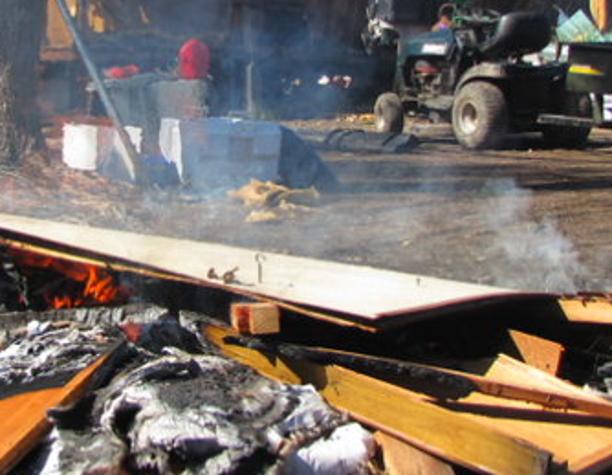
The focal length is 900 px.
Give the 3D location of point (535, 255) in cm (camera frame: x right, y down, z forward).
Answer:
(114, 8, 471)

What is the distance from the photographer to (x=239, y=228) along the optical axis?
511 centimetres

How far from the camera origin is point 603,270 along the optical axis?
14.6 ft

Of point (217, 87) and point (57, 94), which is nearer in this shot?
point (57, 94)

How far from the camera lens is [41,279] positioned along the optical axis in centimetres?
304

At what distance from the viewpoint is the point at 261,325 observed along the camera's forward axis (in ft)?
7.85

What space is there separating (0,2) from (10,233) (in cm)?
305

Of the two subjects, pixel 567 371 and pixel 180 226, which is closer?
pixel 567 371

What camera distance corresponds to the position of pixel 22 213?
15.6 ft

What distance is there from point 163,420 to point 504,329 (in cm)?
116

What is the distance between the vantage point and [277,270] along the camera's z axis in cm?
293

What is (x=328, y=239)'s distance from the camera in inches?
197

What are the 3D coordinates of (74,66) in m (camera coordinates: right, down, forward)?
(-2.48, -1.82, 9.26)

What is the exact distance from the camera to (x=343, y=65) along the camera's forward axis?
12654 millimetres

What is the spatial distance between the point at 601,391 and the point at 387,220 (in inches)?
116

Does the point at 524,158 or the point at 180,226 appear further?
the point at 524,158

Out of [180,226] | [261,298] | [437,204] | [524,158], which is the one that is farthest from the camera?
[524,158]

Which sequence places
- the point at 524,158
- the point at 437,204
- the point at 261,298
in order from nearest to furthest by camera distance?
the point at 261,298
the point at 437,204
the point at 524,158

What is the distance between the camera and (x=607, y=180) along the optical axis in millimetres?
7203

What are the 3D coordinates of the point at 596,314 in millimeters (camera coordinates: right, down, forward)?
(851, 221, 2829)

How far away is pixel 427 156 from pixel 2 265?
574cm

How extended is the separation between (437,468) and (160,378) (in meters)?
0.71

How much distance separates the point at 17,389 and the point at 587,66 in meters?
7.10
